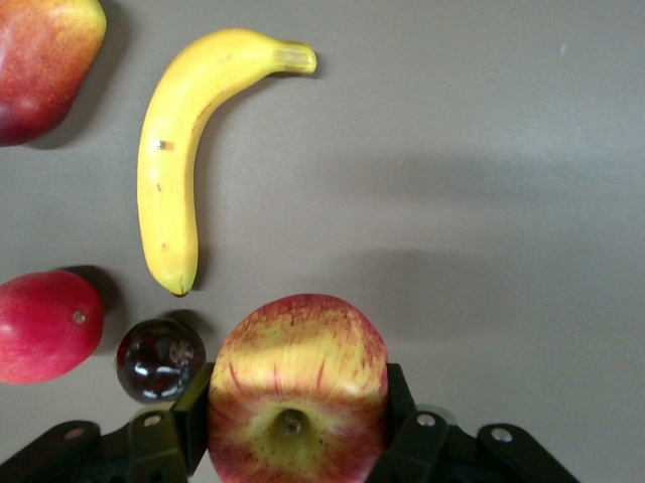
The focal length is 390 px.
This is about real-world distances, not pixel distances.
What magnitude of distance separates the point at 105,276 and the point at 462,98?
29.5cm

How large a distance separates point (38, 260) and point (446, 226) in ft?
1.02

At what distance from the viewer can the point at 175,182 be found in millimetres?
251

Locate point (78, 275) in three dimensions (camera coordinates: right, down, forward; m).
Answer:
(-0.180, 0.021, 0.282)

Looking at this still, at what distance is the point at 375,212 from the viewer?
285 mm

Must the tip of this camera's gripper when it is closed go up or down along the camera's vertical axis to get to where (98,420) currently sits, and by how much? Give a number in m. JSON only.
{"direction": "down", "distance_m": 0.087}

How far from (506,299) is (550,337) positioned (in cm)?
4.9

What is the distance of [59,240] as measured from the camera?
0.30 m

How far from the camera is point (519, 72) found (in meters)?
0.26

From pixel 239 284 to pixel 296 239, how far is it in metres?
0.06

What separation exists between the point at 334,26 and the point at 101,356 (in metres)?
0.31

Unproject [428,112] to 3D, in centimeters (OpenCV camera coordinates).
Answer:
(7.1, -9.2, 26.9)

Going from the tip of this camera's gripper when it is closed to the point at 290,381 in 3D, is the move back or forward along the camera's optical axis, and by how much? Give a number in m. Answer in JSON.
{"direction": "back", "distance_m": 0.044}

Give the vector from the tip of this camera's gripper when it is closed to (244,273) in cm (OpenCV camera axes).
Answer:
(-5.2, -4.1, 13.4)

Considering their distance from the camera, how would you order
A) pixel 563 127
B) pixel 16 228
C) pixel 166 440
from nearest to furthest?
1. pixel 166 440
2. pixel 563 127
3. pixel 16 228

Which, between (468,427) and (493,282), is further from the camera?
(468,427)

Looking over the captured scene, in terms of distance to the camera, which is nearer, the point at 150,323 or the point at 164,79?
the point at 164,79

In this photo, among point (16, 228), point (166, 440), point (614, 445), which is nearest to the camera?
point (166, 440)

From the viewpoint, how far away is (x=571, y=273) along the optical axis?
0.955ft

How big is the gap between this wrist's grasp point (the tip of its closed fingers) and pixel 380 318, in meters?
0.15

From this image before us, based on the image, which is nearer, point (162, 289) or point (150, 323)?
point (150, 323)

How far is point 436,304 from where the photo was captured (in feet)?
0.98

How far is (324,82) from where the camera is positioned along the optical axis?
0.27 meters

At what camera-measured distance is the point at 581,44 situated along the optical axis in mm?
257

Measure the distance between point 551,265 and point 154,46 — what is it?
0.33 metres

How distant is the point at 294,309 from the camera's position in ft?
0.48

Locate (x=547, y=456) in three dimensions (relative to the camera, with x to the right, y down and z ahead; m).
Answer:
(0.056, 0.053, 0.097)
